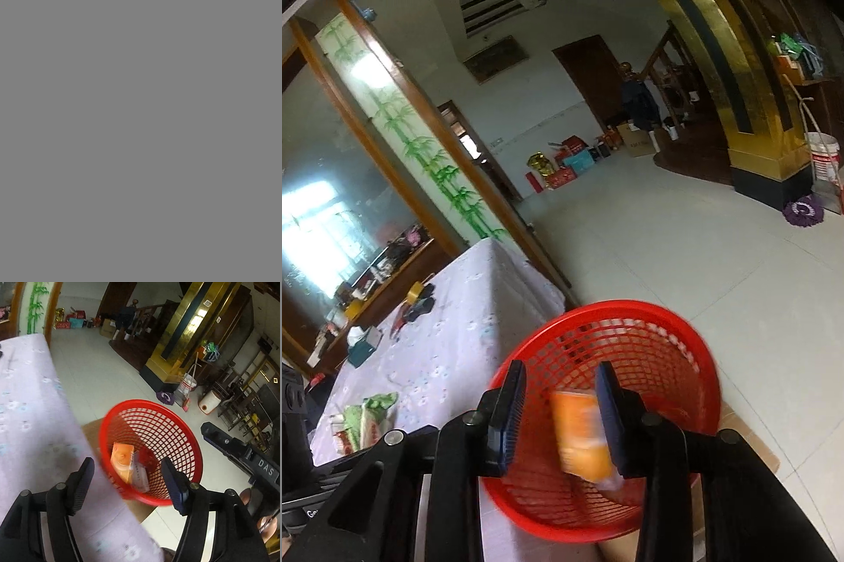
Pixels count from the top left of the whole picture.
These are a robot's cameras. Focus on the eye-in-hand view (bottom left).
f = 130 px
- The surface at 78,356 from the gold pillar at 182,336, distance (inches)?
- 63.1 inches
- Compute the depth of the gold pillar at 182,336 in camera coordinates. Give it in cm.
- 136.9 centimeters
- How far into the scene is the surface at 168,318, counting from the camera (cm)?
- 242.3 centimeters
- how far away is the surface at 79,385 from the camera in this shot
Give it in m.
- 1.395 meters
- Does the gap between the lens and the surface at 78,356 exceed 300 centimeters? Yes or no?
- no
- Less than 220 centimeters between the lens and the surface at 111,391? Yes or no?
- yes
